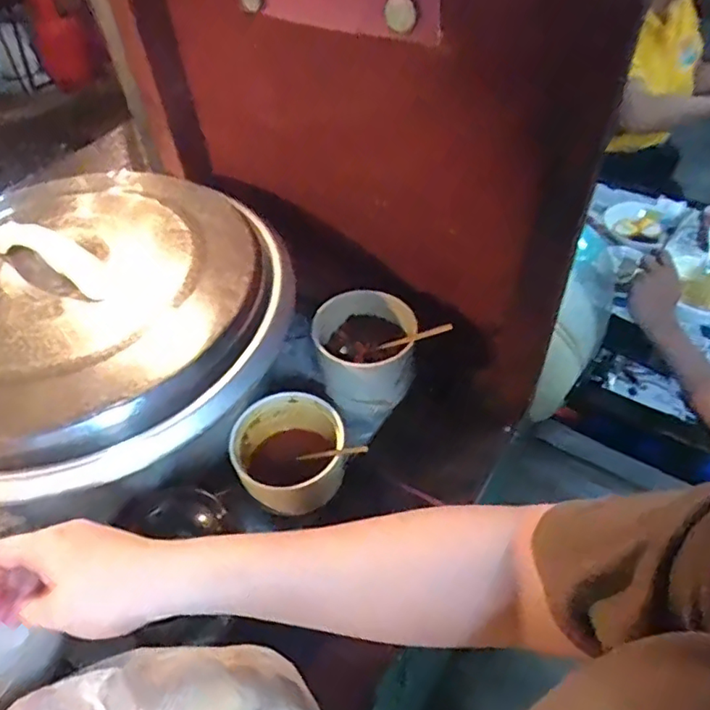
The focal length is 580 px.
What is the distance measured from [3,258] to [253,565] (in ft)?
1.325

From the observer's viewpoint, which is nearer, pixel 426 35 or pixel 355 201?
pixel 426 35

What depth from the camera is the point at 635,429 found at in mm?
921

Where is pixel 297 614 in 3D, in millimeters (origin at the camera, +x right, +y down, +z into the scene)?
(-38, 169, 376)

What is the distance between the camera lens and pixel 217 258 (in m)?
0.565

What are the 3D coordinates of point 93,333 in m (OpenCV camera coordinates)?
(-0.225, -0.018, 0.495)

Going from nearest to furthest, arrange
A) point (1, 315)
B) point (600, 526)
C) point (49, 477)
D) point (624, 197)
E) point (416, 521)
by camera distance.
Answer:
point (600, 526) → point (416, 521) → point (49, 477) → point (1, 315) → point (624, 197)

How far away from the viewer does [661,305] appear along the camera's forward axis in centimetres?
100.1

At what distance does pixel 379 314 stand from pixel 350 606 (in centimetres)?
34.6

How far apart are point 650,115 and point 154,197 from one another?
1221 mm

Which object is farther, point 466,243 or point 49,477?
point 466,243

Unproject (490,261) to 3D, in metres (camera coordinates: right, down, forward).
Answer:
(0.162, -0.112, 0.690)

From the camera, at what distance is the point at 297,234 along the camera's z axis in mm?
688

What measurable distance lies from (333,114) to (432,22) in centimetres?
14.1

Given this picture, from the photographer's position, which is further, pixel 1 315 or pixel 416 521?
pixel 1 315

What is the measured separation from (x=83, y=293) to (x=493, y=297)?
468 mm

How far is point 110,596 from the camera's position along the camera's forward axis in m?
0.355

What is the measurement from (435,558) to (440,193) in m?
0.407

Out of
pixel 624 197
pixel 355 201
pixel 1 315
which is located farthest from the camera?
pixel 624 197

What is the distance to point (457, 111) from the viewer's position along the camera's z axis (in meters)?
0.561

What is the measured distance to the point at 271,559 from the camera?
373 mm

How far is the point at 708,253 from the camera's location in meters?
1.084

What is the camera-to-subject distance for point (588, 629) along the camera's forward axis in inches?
12.12
